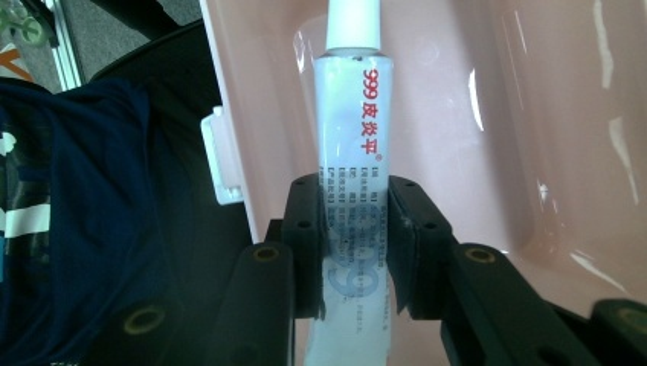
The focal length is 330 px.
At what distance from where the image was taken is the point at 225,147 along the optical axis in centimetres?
14.4

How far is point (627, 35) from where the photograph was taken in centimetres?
21.1

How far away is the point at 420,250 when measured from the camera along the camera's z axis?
2.97 inches

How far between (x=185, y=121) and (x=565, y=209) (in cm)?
36.3

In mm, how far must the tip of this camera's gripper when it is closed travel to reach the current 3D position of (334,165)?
20

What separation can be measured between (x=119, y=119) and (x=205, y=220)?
0.14 m

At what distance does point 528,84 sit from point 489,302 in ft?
0.72

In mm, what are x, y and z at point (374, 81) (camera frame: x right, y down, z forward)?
(14, -28, 91)

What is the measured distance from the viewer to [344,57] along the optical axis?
0.09 metres

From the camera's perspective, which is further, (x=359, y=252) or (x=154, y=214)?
(x=154, y=214)

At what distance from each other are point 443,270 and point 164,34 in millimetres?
564

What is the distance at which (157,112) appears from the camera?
0.37m

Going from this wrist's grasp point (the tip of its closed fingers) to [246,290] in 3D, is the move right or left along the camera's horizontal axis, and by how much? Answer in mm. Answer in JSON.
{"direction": "left", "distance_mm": 23}

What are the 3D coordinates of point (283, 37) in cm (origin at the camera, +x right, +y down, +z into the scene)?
(-3.1, -11.1, 25.4)

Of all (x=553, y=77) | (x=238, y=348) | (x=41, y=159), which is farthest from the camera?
(x=41, y=159)

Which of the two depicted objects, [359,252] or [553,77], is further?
[553,77]

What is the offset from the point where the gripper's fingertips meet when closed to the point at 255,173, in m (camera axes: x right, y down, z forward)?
(-0.040, -0.011, 0.041)

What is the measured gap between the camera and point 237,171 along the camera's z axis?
143mm

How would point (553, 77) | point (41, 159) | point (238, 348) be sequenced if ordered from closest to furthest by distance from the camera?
1. point (238, 348)
2. point (553, 77)
3. point (41, 159)

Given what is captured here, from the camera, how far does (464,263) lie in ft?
0.22

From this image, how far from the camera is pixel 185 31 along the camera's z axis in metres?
0.46

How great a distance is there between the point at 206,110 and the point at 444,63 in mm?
256

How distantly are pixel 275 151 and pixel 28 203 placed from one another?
288 mm

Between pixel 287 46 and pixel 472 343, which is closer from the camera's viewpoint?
pixel 472 343

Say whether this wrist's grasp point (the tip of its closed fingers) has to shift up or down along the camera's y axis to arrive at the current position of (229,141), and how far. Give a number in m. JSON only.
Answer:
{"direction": "up", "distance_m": 0.025}

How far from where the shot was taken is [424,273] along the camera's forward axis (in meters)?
0.08

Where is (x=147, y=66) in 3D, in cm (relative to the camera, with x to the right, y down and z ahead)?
(-25.3, -16.8, 47.5)
